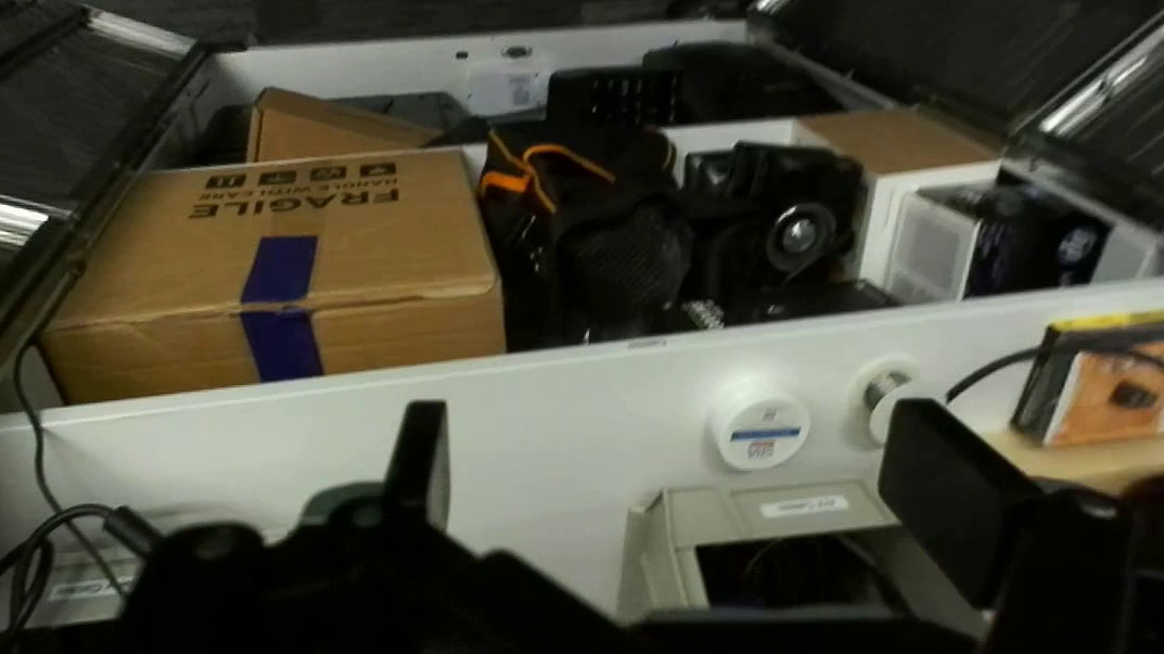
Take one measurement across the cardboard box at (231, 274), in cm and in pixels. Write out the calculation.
Real size ≈ 31.1 cm
Opposite edges: (70, 293), (487, 245)
Apparent size = sqrt((487 - 70)^2 + (293 - 245)^2) = 420 px
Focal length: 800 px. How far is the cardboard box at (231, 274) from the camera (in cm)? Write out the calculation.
Depth = focal length * real size / apparent size = 800 * 31.1 / 420 = 59.2 cm
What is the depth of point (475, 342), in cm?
61.3
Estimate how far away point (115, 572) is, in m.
0.501
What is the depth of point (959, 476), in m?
0.132
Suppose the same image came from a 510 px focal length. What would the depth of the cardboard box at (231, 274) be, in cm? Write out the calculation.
Depth = focal length * real size / apparent size = 510 * 31.1 / 420 = 37.8 cm
